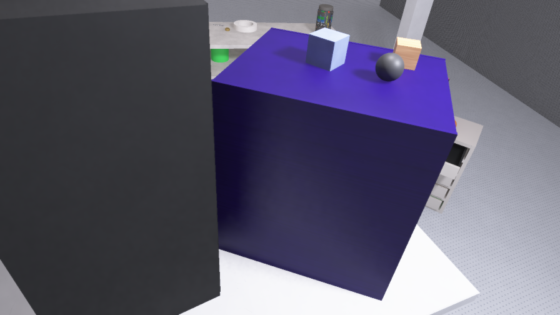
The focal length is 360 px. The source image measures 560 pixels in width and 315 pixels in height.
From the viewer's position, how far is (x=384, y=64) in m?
0.493

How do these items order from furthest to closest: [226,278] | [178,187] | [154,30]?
[226,278] > [178,187] > [154,30]

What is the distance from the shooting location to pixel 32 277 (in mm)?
392

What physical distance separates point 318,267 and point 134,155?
0.390 m

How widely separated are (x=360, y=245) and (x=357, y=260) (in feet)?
0.118

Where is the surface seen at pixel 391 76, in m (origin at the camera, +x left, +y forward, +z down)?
(-0.156, 0.497, -0.113)

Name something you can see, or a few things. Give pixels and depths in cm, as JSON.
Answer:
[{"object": "cube", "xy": [408, 51], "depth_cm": 54.3}, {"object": "block", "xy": [327, 49], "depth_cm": 51.6}, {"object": "ball", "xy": [389, 67], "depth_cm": 49.0}]

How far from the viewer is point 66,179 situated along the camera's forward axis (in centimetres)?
34.8

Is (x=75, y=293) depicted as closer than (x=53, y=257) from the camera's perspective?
No

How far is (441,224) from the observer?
5.873 ft

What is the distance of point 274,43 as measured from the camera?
0.606 metres

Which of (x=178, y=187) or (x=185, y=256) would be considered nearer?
(x=178, y=187)

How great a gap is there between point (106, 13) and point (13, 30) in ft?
0.216

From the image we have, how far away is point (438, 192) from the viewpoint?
1.788m

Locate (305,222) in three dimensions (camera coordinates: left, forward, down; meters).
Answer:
(-0.042, 0.574, 0.105)

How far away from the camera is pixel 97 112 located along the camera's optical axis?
327mm

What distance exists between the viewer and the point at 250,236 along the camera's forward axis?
2.090ft

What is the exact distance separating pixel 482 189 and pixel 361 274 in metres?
1.763
